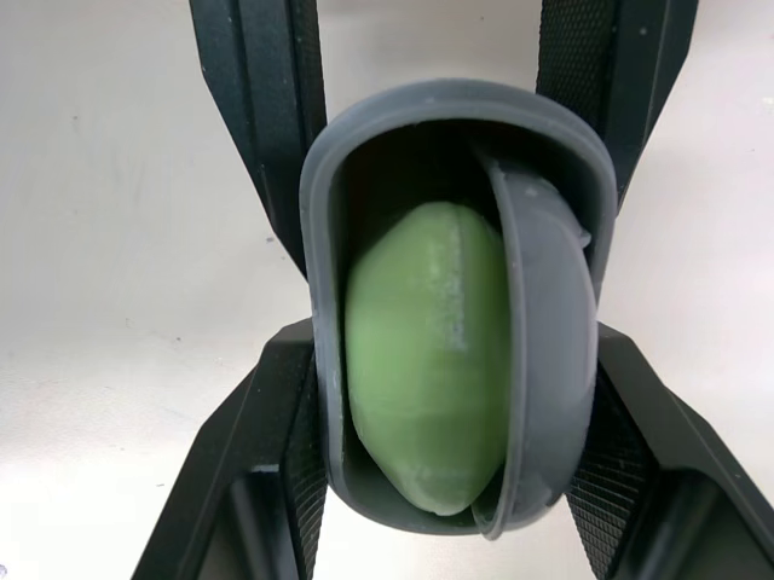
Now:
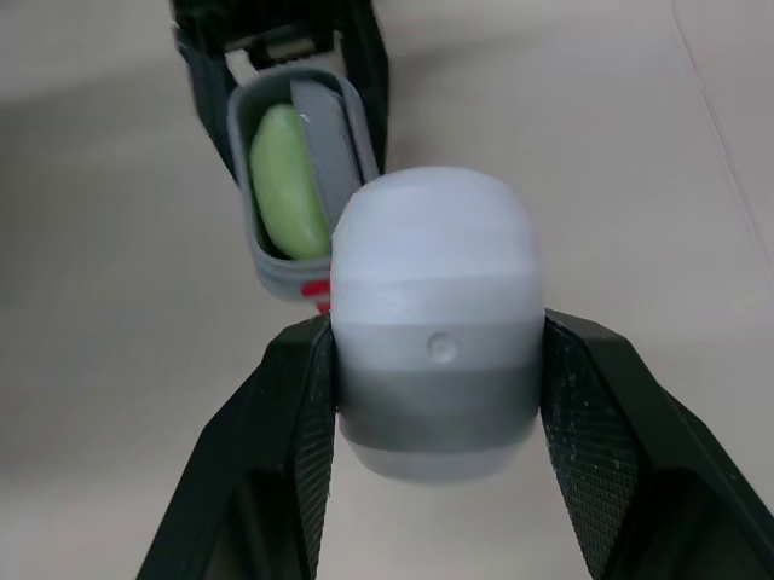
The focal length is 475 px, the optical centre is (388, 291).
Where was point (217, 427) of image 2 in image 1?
on the gripper
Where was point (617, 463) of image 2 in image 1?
on the gripper
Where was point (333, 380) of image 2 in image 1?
on the gripper
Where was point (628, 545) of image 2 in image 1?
on the gripper
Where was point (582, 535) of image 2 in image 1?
on the gripper
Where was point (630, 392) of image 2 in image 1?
on the gripper
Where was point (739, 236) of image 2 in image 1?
out of view
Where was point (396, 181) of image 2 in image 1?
moved
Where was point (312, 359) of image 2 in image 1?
on the gripper
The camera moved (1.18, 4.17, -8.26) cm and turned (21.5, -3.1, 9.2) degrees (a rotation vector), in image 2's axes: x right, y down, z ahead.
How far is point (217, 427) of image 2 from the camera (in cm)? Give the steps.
Match in image 1: it moves with the camera, so can't triangulate
Depth by eye ≈ 6.3 cm
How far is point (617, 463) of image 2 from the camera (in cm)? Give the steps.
Match in image 1: it moves with the camera, so can't triangulate
Depth by eye ≈ 6.2 cm
